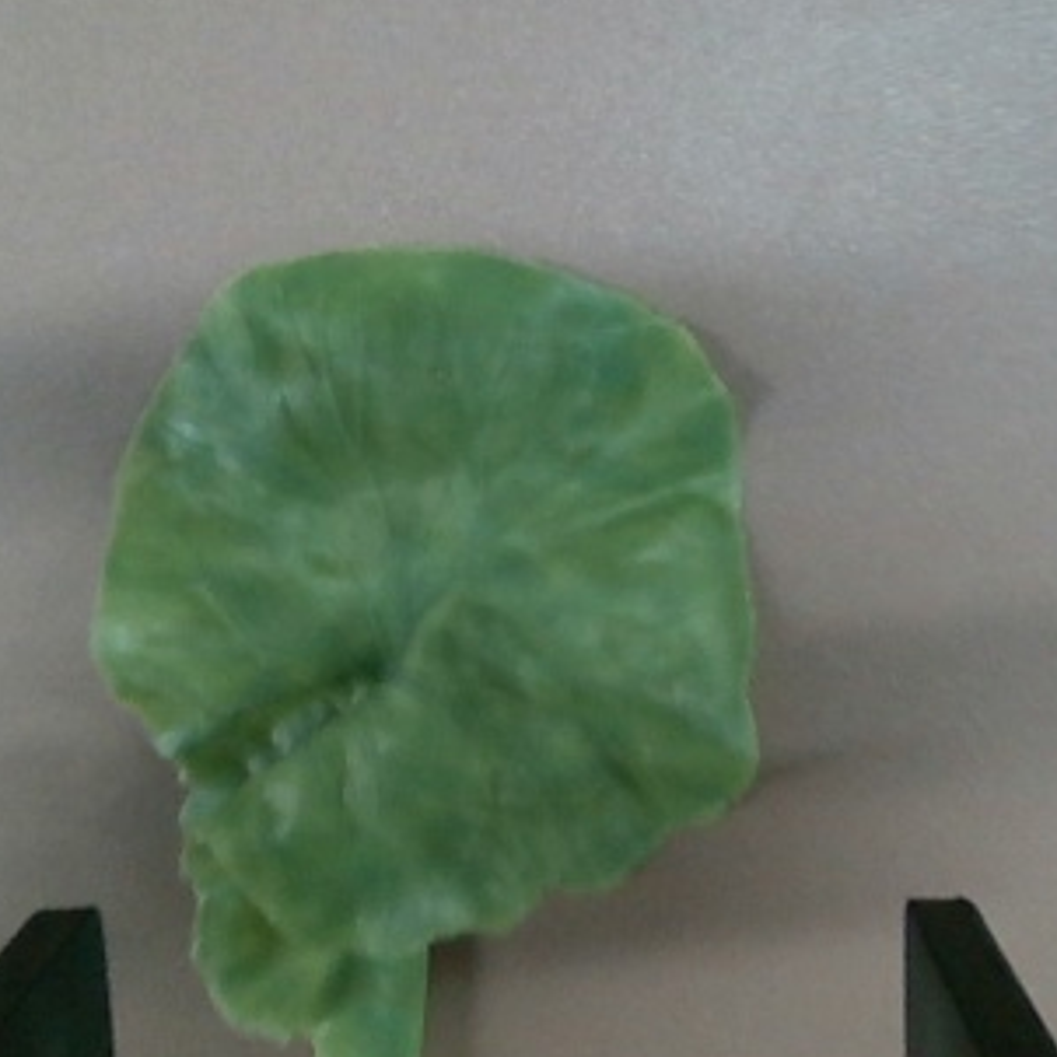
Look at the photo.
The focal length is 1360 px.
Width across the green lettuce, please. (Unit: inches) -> About 4.6 inches.
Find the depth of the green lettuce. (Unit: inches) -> About 8.6 inches.
